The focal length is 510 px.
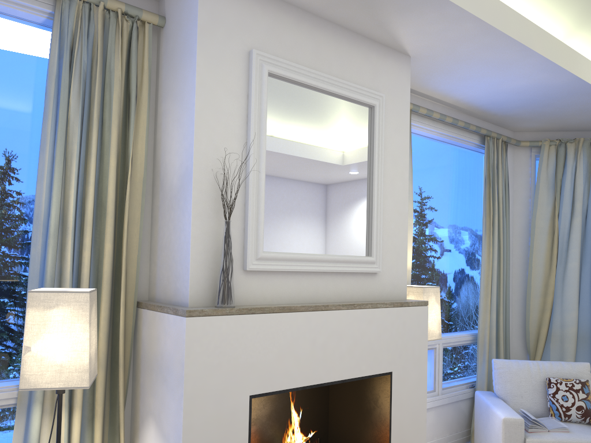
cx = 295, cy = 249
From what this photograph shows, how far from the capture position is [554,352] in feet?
13.7

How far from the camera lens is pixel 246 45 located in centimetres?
218

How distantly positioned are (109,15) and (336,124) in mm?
1103

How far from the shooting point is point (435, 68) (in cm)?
303

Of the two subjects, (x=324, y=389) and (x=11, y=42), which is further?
(x=324, y=389)

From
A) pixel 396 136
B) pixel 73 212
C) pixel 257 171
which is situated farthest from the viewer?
pixel 396 136

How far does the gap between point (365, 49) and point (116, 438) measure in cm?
220

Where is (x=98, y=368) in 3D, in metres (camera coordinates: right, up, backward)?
(-0.79, -0.48, -2.06)

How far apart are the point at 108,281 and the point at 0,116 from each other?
0.76 metres

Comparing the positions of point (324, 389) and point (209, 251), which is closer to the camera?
point (209, 251)

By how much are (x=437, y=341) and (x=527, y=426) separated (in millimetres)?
808

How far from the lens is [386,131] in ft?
8.99

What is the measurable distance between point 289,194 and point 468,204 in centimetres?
225

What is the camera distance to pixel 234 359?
6.59ft

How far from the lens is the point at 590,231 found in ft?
13.7

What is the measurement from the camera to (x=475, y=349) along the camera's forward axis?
399cm

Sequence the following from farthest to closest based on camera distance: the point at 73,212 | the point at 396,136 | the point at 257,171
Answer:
the point at 396,136 → the point at 257,171 → the point at 73,212

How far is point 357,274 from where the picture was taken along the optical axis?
259cm

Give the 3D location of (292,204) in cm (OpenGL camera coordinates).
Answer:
(-1, 20, -232)

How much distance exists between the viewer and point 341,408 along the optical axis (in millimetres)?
2864

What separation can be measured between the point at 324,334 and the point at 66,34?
1631mm

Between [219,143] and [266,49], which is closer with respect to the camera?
[219,143]

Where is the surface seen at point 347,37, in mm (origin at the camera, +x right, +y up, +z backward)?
(262, 1063, -2565)
